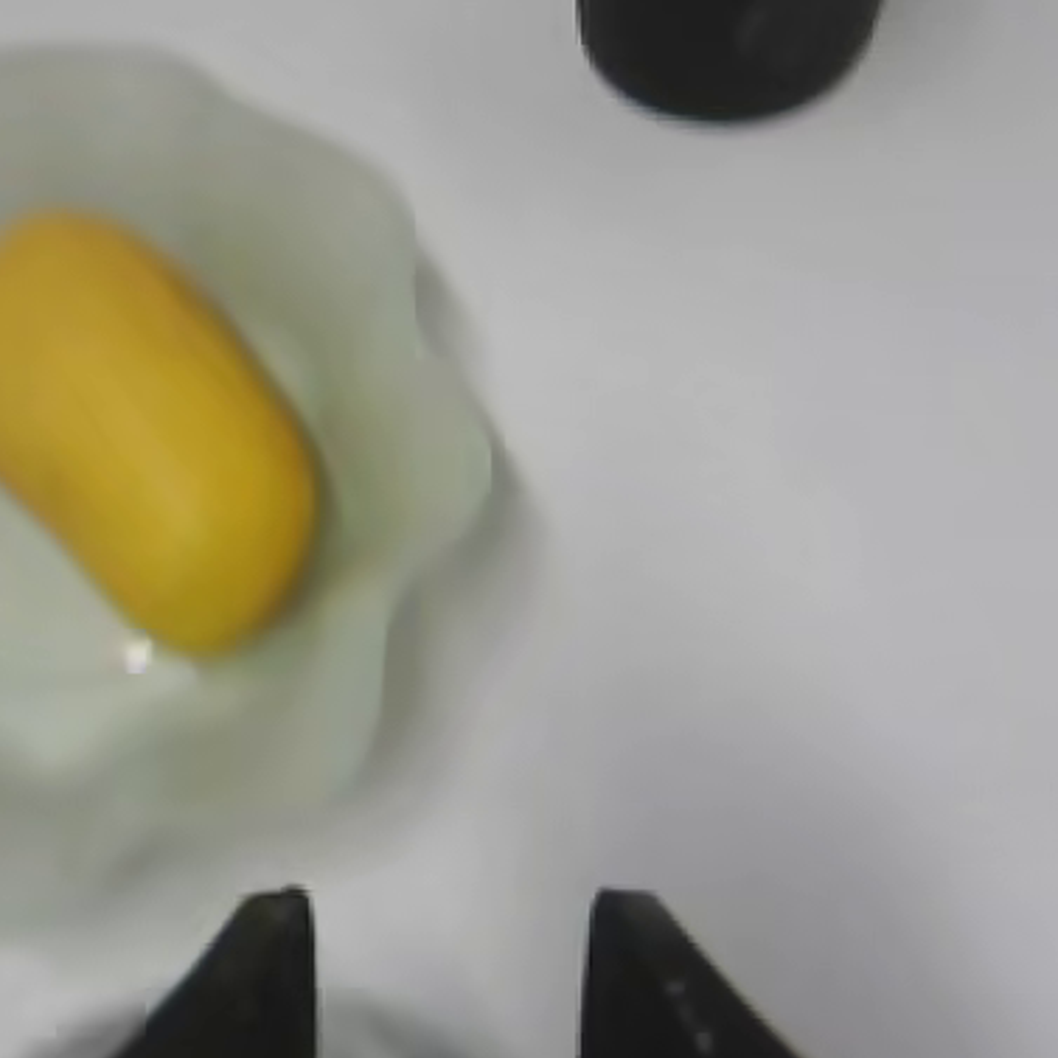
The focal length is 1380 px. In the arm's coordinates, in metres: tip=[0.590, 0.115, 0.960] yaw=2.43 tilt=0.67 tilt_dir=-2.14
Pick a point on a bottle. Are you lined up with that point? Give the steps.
Bottle: pixel (691, 57)
Where the gripper would land if lowered vertically: (523, 1016)
Error right in the picture ≈ 0.044 m
Error up in the picture ≈ 0.226 m
Picture right, in the arm's axes = (cos(yaw), sin(yaw)) = (cos(2.43), sin(2.43)) = (-0.757, 0.653)
Picture up, in the arm's axes = (-sin(yaw), cos(yaw)) = (-0.653, -0.757)
Move = error right × picture right + error up × picture up = 0.044 × (-0.757, 0.653) + 0.226 × (-0.653, -0.757) = (-0.181, -0.142) m
Goal = tip + move = (0.590, 0.115) + (-0.181, -0.142) = (0.409, -0.027) m
Distance to move = √((-0.181)² + (-0.142)²) = 0.230 m
Lined up (within 0.02 m)? 0.230 ≥ 0.02, so no
